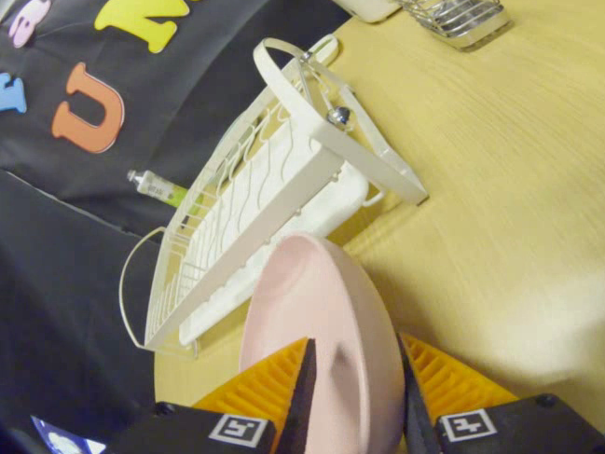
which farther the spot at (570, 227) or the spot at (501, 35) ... spot at (501, 35)
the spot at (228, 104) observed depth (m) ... 0.79
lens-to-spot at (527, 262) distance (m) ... 0.11
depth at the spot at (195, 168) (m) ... 0.96
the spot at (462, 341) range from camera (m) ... 0.12
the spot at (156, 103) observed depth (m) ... 0.76
